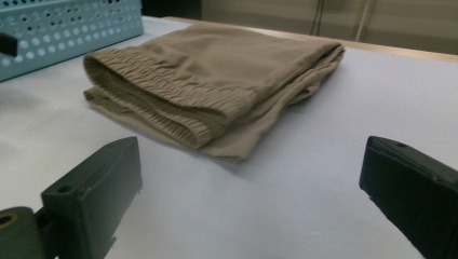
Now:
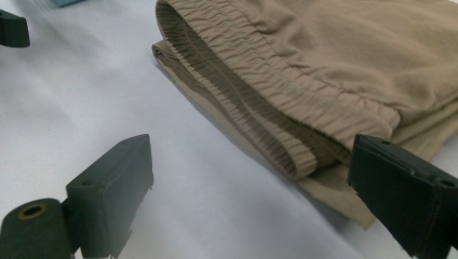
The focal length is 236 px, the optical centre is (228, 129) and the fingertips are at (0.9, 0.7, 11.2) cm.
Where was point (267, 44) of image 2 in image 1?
[170, 74]
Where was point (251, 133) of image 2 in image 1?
[165, 129]
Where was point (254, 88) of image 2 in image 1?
[159, 96]
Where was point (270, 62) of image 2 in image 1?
[173, 83]
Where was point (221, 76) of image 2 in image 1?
[139, 98]
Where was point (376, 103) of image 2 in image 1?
[241, 89]
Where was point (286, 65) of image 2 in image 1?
[185, 83]
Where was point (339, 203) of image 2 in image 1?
[228, 151]
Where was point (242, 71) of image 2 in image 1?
[150, 88]
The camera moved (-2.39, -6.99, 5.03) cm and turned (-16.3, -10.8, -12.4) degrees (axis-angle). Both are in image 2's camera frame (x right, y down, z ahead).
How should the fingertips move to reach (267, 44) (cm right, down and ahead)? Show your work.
Match in image 1: (170, 74)
Lens distortion: small
Corrected for the turn = (170, 74) rotated by (16.3, 10.8, 12.4) degrees = (233, -9)
Parallax in y = -9 - 44 = -53 px
Pixels from centre = -9 - 129 = -138 px
Depth = (focal length * move down - pixels from centre * move ahead) / parallax = (236 * (-6.99) - (-138) * 5.03) / (-53) = (-1649.64 - (-694.14)) / (-53) = -955.5 / (-53) = 18.0 cm
Right of the camera = (x - centre x) * depth / focal length = (267 - 228) * 18.0 / 236 = 3.0 cm
Down from the camera = (y - centre y) * depth / focal length = (44 - 129) * 18.0 / 236 = -6.5 cm
Offset = (right, down, depth) - fingertips = (3.0, -6.5, 18.0) - (0.9, 0.7, 11.2) = (2.1, -7.2, 6.8) cm
Between the fingers? no
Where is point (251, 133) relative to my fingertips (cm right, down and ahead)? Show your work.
Match in image 1: (165, 129)
Lens distortion: small
Corrected for the turn = (165, 129) rotated by (16.3, 10.8, 12.4) degrees = (218, 52)
Parallax in y = 52 - 133 = -81 px
Pixels from centre = 52 - 129 = -77 px
Depth = (focal length * move down - pixels from centre * move ahead) / parallax = (236 * (-6.99) - (-77) * 5.03) / (-81) = (-1649.64 - (-387.31)) / (-81) = -1262.33 / (-81) = 15.6 cm
Right of the camera = (x - centre x) * depth / focal length = (251 - 228) * 15.6 / 236 = 1.5 cm
Down from the camera = (y - centre y) * depth / focal length = (133 - 129) * 15.6 / 236 = 0.3 cm
Offset = (right, down, depth) - fingertips = (1.5, 0.3, 15.6) - (0.9, 0.7, 11.2) = (0.6, -0.4, 4.4) cm
Between the fingers? no
